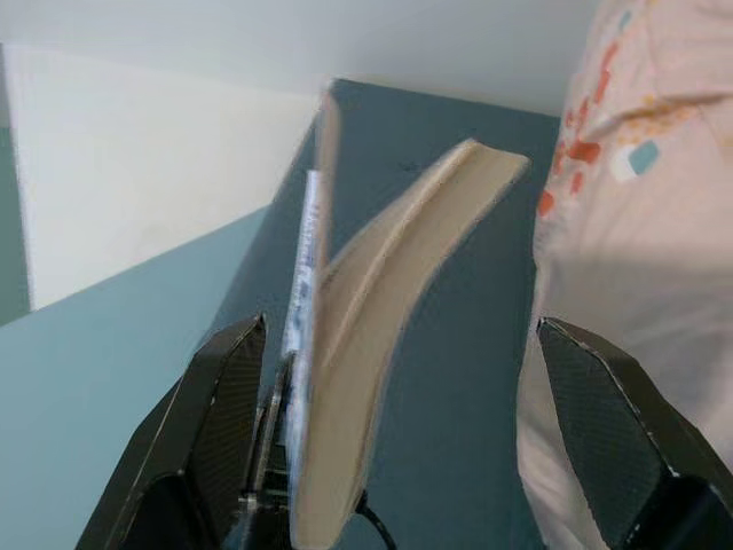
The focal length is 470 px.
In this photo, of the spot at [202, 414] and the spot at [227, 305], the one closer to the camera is the spot at [202, 414].
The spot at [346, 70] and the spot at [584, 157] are 0.662 meters apart.
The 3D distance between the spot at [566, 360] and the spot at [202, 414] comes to 0.074 meters.
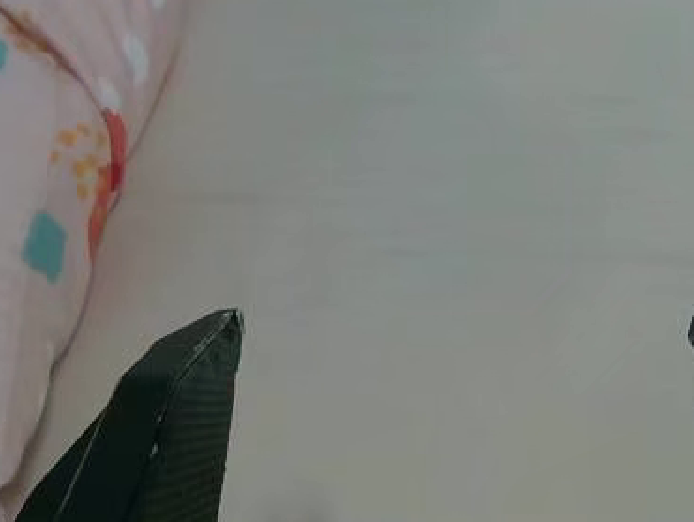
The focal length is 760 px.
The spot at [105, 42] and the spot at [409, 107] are 0.199 meters apart.
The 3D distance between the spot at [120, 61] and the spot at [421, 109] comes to 0.197 meters.
